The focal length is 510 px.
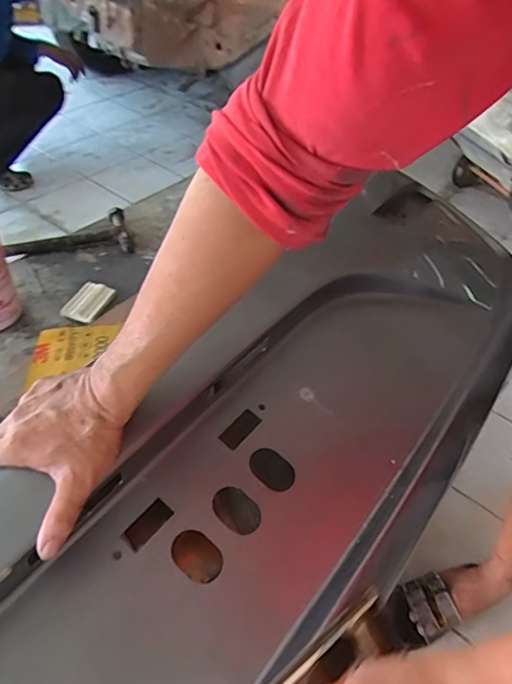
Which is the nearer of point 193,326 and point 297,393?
point 193,326

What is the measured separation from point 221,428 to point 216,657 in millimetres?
212

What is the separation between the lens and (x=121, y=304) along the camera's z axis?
29.10 inches

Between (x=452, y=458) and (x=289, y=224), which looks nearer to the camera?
(x=289, y=224)

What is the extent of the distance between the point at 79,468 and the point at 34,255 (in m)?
0.516

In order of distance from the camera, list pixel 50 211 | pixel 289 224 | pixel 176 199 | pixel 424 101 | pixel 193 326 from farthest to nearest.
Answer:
pixel 50 211 → pixel 176 199 → pixel 193 326 → pixel 289 224 → pixel 424 101

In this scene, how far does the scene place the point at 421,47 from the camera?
10.17 inches

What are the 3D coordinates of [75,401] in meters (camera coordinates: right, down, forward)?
(-0.150, 0.050, 0.427)

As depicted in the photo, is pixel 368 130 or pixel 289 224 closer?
pixel 368 130

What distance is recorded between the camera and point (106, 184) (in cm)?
213.3

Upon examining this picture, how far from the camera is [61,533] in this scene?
40.6cm

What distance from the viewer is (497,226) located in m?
1.968

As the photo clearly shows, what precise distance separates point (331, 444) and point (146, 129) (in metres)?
2.300

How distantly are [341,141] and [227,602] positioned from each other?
1.379 ft

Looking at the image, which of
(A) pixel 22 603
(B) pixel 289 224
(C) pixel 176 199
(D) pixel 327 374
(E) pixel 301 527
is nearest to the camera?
(B) pixel 289 224

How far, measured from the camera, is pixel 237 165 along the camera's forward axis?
1.039ft

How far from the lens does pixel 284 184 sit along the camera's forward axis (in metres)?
0.320

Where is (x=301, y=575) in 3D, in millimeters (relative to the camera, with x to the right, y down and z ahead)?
(46, 240, 529)

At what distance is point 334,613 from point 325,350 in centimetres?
29.8

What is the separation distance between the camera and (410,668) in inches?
14.22

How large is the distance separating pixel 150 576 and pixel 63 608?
77mm

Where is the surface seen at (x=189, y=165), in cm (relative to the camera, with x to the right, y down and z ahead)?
(-28.5, -75.3, 219.4)

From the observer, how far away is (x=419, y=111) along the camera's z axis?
29.4 centimetres
